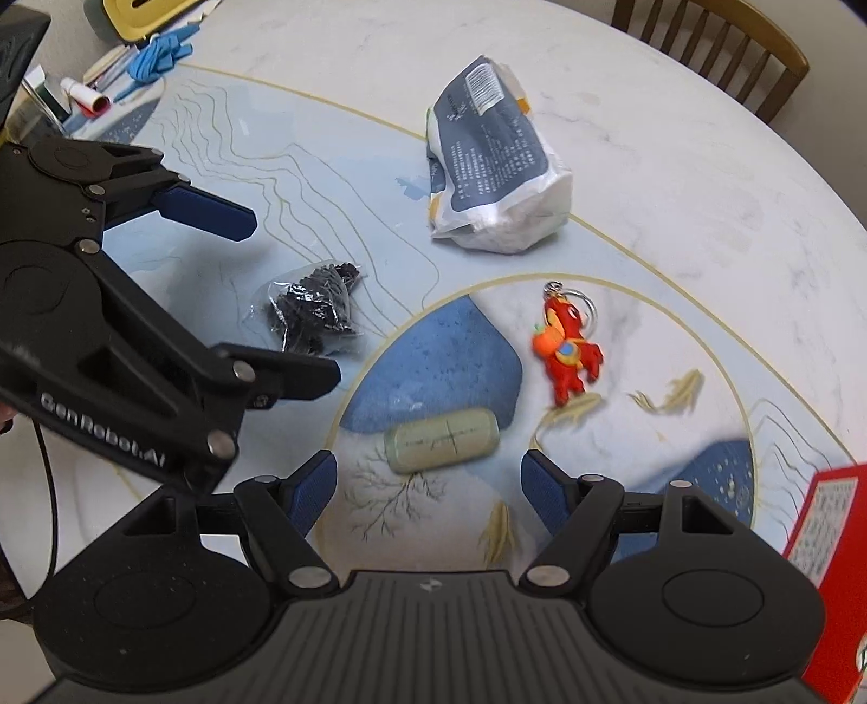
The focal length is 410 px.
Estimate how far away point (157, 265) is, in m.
0.224
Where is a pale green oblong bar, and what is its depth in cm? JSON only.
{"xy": [442, 442], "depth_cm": 17.2}
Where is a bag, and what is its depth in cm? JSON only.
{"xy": [314, 314], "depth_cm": 18.1}
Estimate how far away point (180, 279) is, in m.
0.219
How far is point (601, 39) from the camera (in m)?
0.291
